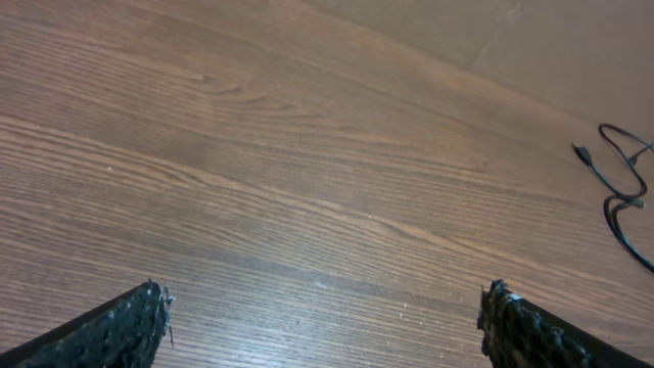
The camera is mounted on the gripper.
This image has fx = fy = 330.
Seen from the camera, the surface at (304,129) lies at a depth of 37 cm.
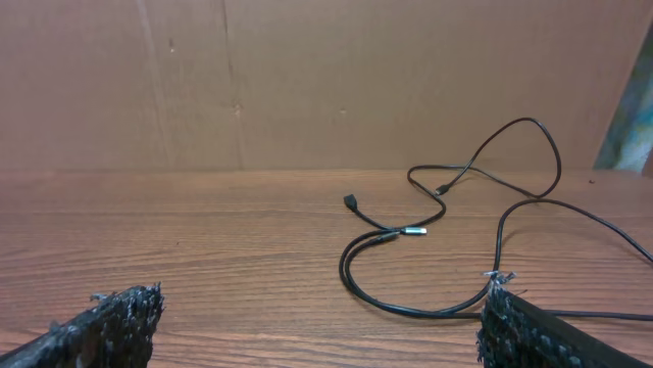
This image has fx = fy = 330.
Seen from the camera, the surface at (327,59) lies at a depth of 55 cm.
